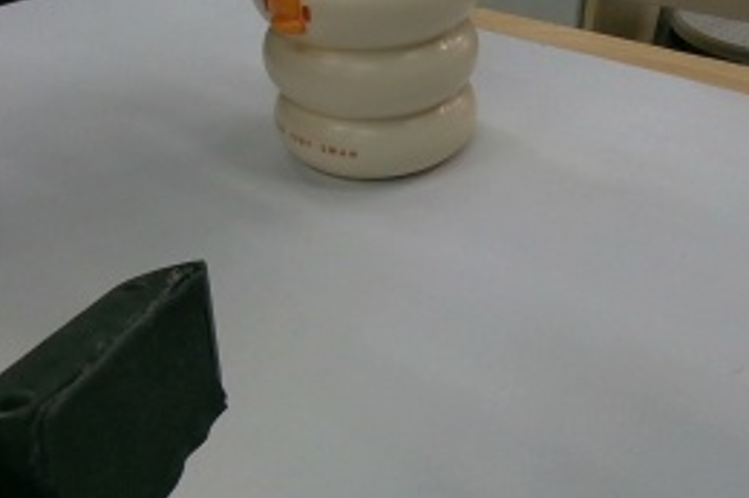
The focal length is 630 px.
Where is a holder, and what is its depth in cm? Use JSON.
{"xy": [367, 50], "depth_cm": 26.1}
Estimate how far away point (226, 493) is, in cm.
17.9
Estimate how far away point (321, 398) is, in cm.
20.5
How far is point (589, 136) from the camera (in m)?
0.338
